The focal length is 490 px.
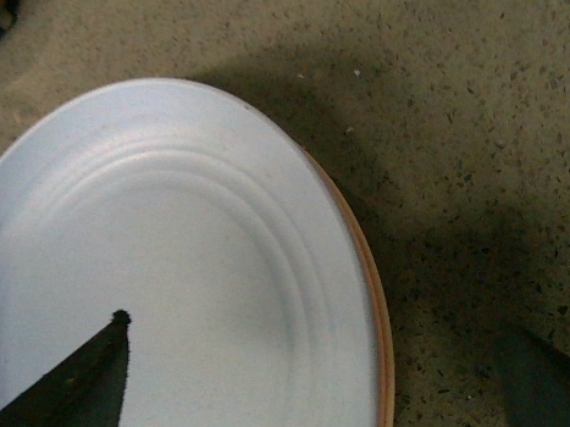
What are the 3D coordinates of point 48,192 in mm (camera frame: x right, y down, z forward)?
(-113, -10, 227)

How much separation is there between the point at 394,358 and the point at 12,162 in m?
0.185

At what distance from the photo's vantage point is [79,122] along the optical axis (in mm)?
210

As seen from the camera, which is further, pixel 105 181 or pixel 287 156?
pixel 105 181

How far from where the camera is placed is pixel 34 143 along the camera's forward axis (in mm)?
215

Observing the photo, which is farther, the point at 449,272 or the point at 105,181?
the point at 105,181

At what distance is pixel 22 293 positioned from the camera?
0.227 meters

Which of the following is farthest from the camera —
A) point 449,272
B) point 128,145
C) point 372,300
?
point 128,145

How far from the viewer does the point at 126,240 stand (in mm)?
210

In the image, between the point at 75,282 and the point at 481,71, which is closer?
the point at 481,71

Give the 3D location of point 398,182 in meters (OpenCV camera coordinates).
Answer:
(0.042, -0.011, 0.183)

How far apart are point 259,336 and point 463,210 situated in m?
0.084

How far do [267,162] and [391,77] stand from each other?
2.51 inches

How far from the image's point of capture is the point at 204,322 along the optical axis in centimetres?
18.5

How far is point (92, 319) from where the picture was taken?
0.684ft

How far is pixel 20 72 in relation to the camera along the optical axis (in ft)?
1.039

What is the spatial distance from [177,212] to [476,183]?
0.116m

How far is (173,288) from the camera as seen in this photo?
7.65 inches

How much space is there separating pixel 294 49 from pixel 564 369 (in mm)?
173

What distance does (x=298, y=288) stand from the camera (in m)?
0.168

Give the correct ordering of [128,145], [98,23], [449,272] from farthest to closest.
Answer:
[98,23] → [128,145] → [449,272]

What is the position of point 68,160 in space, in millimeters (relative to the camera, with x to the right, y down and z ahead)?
(-100, -25, 221)

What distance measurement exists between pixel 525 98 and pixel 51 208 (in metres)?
0.206
